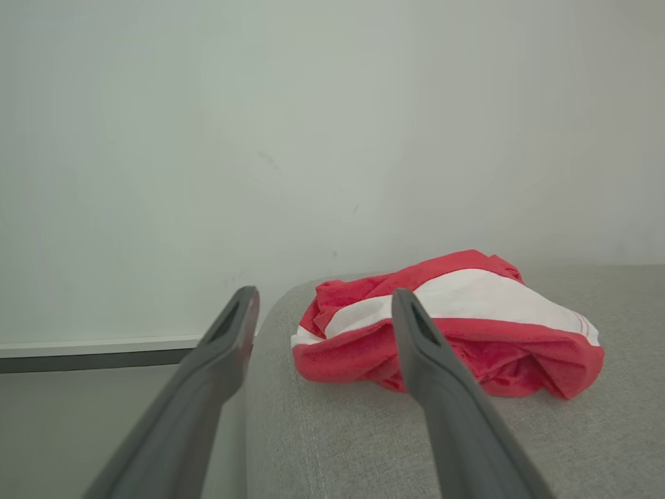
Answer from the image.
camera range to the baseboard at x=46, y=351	607 mm
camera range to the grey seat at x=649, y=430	208 mm
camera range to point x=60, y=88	470 mm
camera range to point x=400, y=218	679 mm
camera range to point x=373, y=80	559 mm
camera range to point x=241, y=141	554 mm
